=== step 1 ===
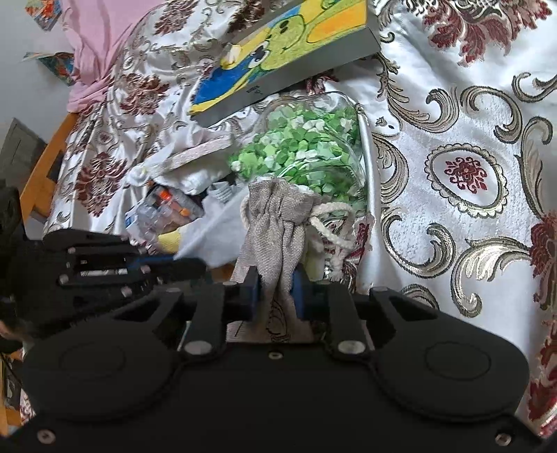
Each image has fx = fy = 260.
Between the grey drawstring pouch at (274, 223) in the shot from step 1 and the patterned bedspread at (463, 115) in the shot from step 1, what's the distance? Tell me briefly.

The distance is about 209 mm.

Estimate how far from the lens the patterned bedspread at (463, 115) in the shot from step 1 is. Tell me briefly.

It's roughly 183 mm from the lens.

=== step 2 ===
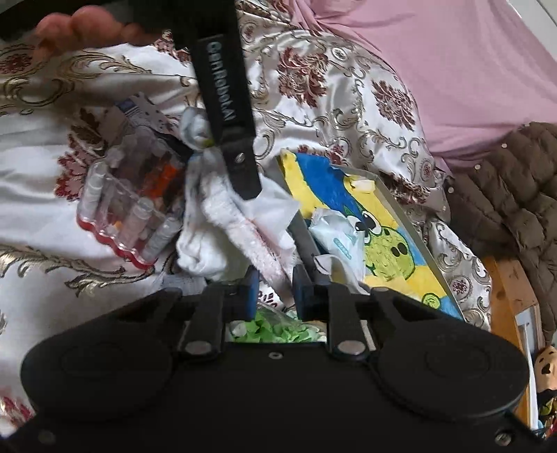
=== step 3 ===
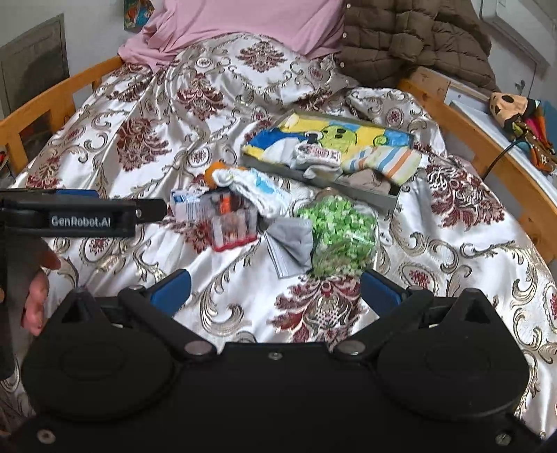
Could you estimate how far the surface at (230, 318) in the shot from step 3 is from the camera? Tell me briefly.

I'd estimate 342 mm.

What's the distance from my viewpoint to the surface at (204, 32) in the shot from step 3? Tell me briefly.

Roughly 900 mm from the viewpoint.

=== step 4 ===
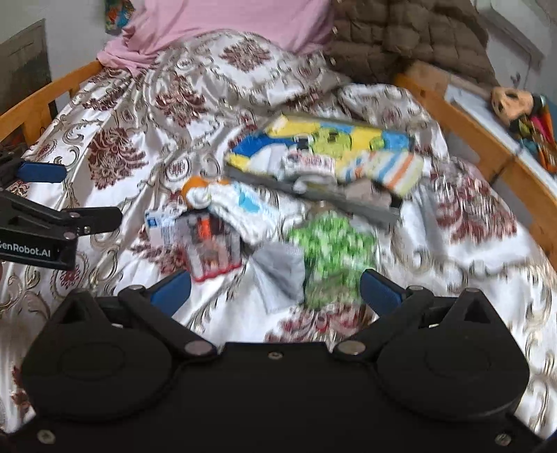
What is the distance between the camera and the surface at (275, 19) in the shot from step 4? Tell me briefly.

It's about 874 mm away.

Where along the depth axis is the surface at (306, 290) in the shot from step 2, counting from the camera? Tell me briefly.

That's 109 mm.

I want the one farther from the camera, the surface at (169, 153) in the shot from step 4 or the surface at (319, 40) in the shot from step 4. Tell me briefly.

The surface at (319, 40) in the shot from step 4, by depth.

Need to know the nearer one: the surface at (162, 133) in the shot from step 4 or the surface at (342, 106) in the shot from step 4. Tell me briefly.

It looks like the surface at (162, 133) in the shot from step 4 is nearer.

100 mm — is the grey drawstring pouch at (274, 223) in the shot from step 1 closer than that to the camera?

No

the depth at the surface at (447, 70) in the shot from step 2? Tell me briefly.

I'd estimate 705 mm.

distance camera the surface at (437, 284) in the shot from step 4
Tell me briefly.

Looks like 337 mm.

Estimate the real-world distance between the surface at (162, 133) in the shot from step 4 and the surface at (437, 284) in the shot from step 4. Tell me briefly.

roughly 730 mm

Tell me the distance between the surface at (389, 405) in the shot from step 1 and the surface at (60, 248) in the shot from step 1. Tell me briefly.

Straight line: 211 mm.

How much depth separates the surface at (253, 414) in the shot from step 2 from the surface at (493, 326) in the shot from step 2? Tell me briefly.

That's about 334 mm.

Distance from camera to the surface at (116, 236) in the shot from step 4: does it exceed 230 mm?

Yes

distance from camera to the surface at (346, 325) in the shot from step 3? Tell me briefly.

Roughly 345 mm.

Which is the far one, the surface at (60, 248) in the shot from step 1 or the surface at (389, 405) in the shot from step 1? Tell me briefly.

It's the surface at (60, 248) in the shot from step 1.

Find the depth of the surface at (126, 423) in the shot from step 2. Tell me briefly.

About 32 mm.

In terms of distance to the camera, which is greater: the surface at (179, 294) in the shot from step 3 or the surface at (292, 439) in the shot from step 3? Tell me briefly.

The more distant is the surface at (179, 294) in the shot from step 3.

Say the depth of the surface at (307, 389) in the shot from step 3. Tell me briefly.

The depth is 49 mm.

